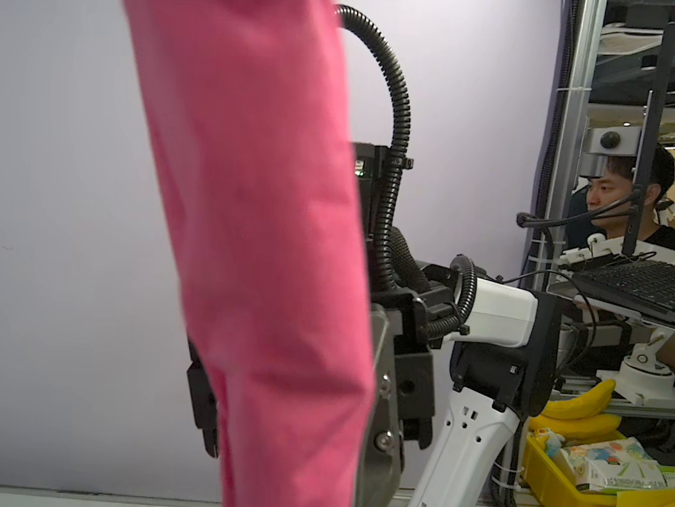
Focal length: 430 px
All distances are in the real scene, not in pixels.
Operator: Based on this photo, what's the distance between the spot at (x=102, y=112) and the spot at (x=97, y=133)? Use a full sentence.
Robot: The vector from the spot at (x=102, y=112) to the spot at (x=97, y=133) has a length of 2.9 centimeters.
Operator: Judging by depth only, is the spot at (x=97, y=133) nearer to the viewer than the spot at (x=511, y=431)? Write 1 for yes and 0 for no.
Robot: 0
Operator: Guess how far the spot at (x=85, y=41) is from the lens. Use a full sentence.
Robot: In this image, the depth of the spot at (x=85, y=41) is roughly 59.6 centimeters.
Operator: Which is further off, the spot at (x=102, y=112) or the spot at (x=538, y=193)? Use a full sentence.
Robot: Of the two, the spot at (x=102, y=112) and the spot at (x=538, y=193), the farther is the spot at (x=538, y=193).
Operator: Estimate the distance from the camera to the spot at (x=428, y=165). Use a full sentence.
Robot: In this image, the depth of the spot at (x=428, y=165) is roughly 68.3 centimeters.
